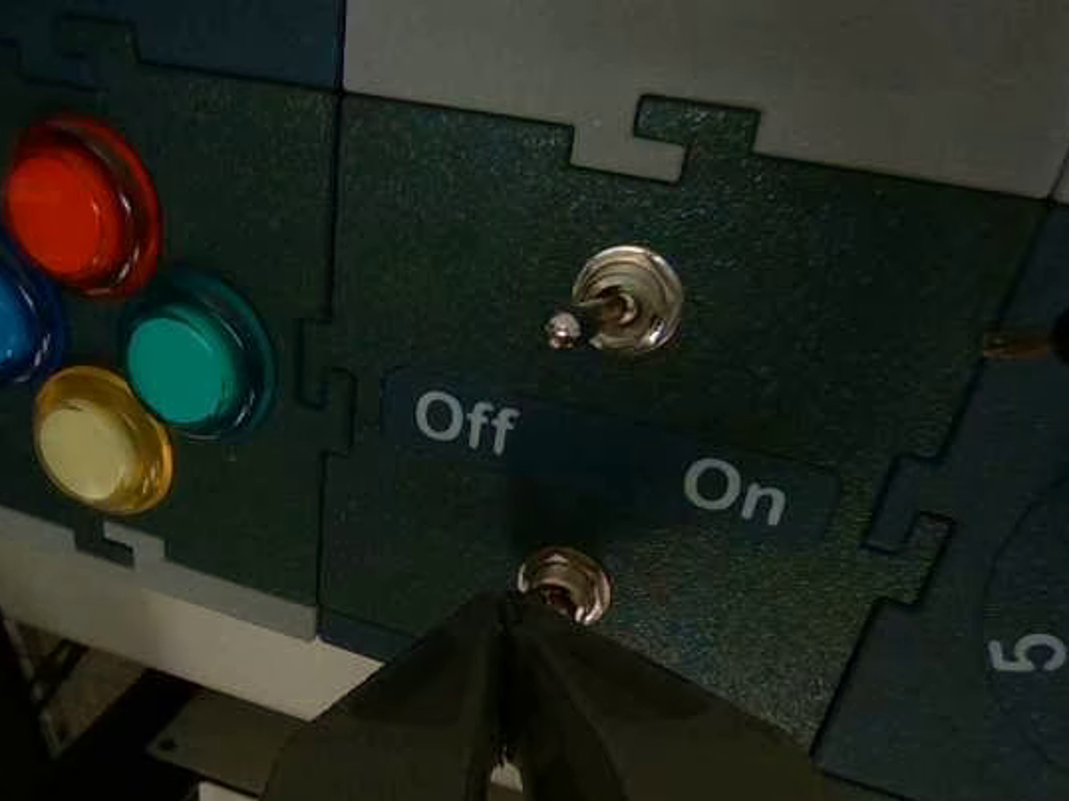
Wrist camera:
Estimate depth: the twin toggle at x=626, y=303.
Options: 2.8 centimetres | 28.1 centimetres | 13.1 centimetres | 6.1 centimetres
13.1 centimetres
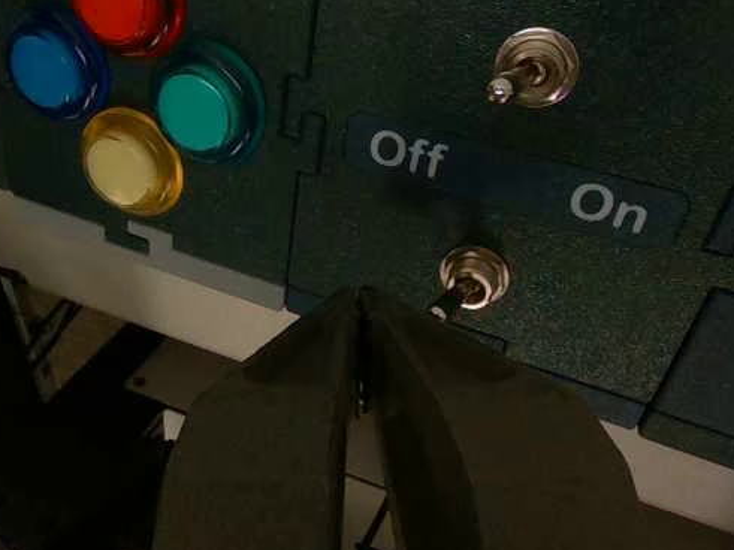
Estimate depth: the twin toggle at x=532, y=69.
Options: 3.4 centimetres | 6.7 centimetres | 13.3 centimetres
13.3 centimetres
